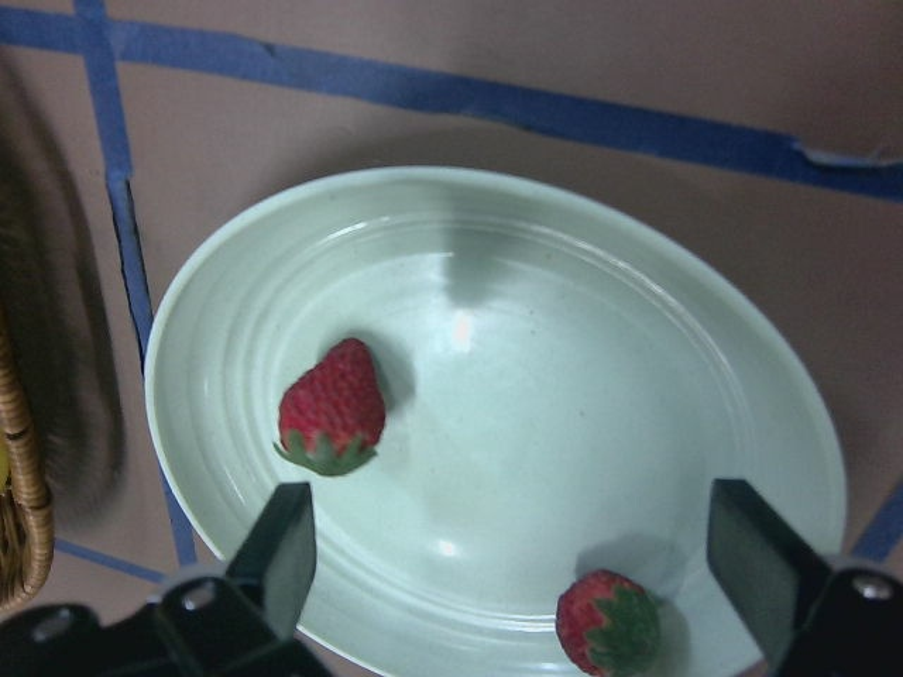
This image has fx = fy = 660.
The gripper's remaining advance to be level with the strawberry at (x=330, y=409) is 2.2 cm.
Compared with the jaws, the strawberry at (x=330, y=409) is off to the left.
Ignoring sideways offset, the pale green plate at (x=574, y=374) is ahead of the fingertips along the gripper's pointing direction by 2.7 cm.
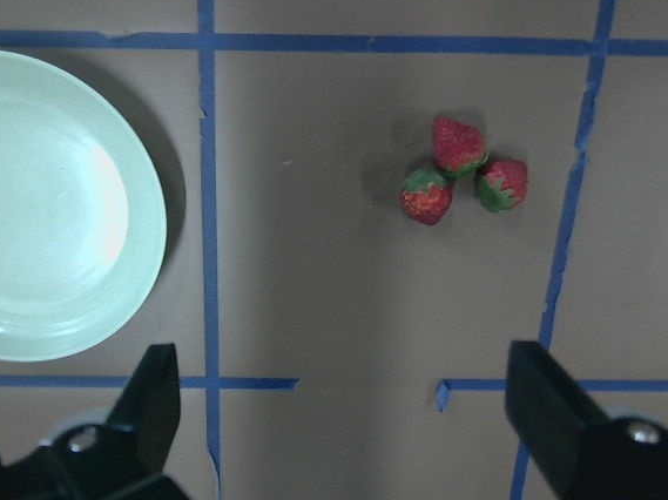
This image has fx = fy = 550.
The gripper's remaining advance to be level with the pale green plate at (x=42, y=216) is 20.0 cm.
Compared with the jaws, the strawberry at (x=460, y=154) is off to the right.
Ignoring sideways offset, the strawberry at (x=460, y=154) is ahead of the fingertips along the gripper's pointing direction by 18.0 cm.
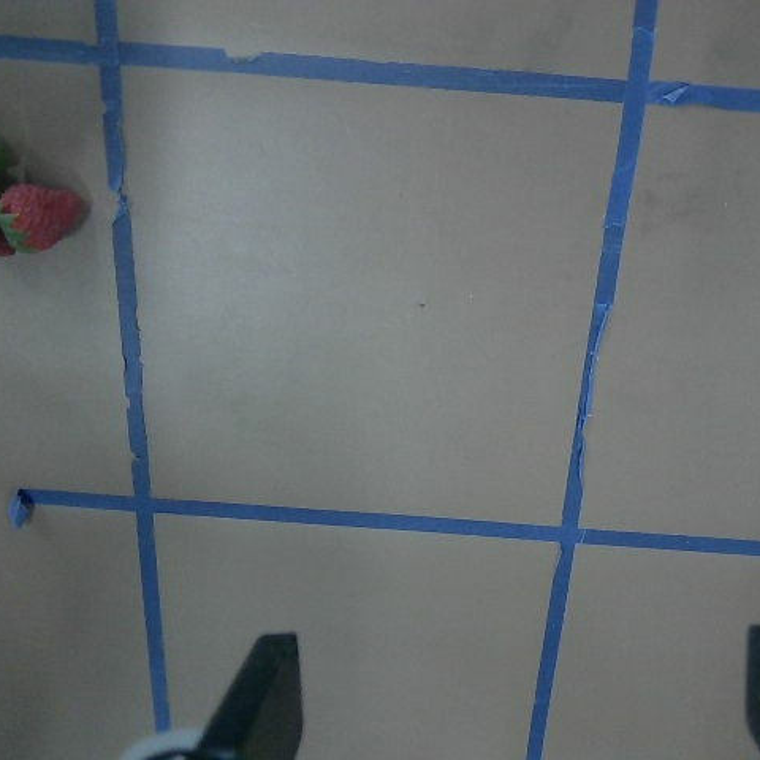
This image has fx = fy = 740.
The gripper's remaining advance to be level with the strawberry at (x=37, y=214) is 19.5 cm.
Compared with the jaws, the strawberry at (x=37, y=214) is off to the left.
